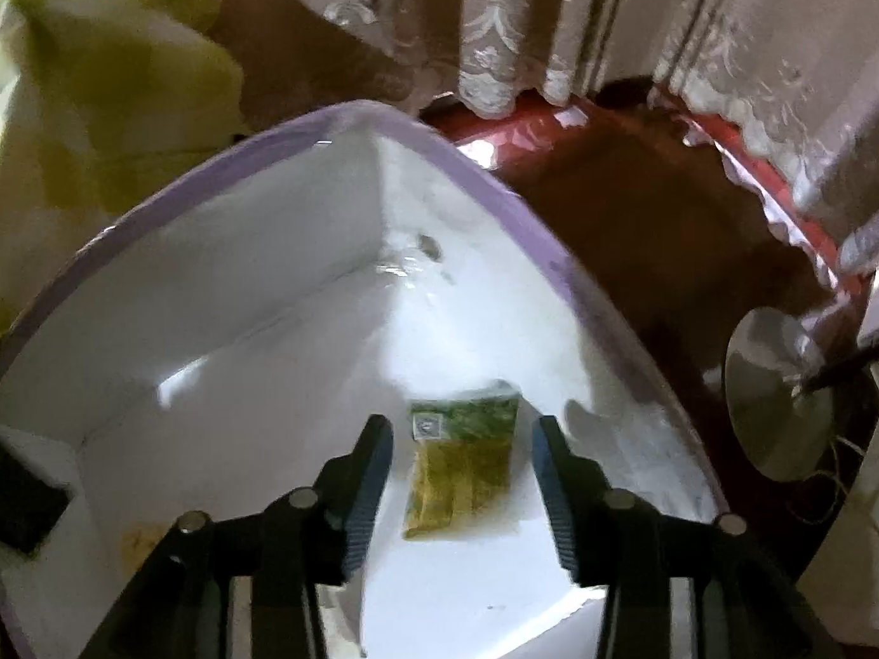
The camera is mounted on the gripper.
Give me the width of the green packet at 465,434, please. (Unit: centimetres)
4.6 centimetres
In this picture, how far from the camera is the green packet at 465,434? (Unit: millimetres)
189 millimetres
